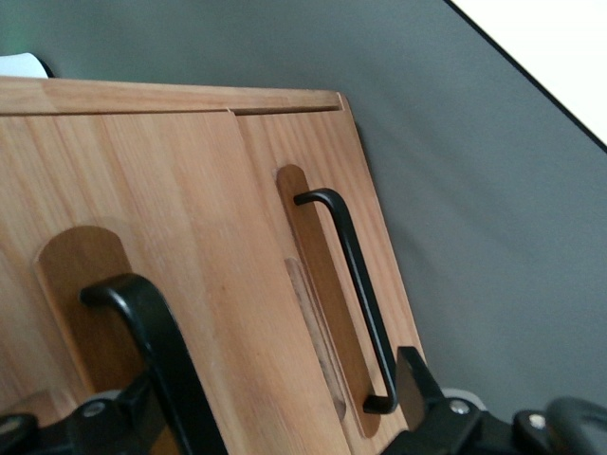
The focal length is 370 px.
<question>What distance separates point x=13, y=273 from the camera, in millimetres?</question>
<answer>Approximately 115 mm.</answer>
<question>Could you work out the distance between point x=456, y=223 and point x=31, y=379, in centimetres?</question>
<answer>Approximately 31.1 cm.</answer>
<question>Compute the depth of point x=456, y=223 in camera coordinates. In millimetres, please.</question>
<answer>Approximately 327 mm.</answer>
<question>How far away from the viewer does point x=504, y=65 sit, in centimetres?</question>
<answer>Approximately 27.5 cm.</answer>
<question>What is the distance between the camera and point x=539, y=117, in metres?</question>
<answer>Approximately 0.272 m.</answer>
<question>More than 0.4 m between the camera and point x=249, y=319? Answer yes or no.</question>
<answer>No.</answer>
